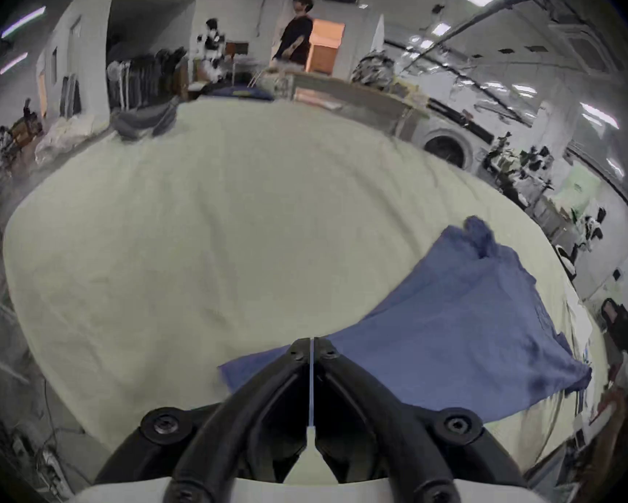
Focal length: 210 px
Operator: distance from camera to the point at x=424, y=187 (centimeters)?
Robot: 46.9 centimeters, roughly.
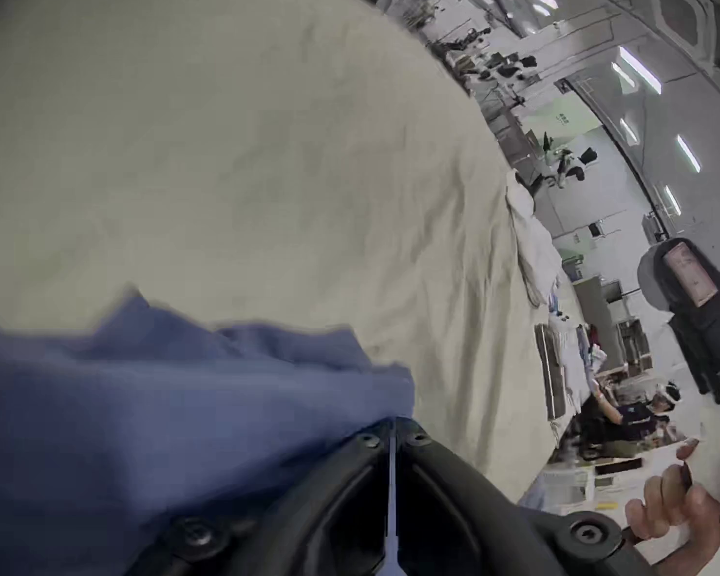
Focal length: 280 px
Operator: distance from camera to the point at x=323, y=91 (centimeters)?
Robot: 19.7 centimeters, roughly.
